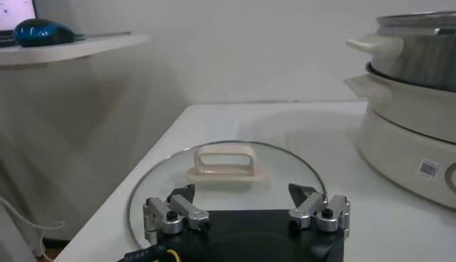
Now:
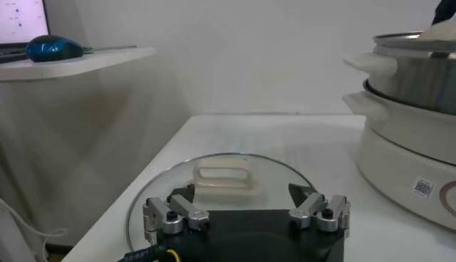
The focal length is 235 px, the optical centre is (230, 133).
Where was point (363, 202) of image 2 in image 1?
[366, 186]
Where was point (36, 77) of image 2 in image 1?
[26, 62]
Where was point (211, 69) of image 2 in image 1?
[207, 56]
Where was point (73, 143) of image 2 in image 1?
[67, 136]
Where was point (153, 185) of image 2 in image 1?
[153, 173]
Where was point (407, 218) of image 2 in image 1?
[410, 200]
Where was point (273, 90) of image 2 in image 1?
[272, 78]
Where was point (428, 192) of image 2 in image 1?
[433, 173]
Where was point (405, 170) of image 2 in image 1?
[409, 152]
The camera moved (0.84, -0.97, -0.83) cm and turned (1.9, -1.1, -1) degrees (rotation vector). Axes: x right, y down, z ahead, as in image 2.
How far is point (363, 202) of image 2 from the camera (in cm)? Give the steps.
Same point in image 1: (366, 186)
Lens distortion: small
Without the rotation = (366, 186) rotated by (-1.9, 1.1, 1) degrees = (372, 197)
Parallax in x = 372 - 363 = 9 px, too small to triangulate
Estimated depth ≈ 33.7 cm
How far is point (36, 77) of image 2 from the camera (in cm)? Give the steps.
Same point in image 1: (26, 62)
Lens distortion: small
Without the rotation = (26, 62) rotated by (-1.9, 1.1, 1) degrees = (37, 68)
Parallax in y = 68 - 77 = -9 px, too small to triangulate
Estimated depth ≈ 31.3 cm
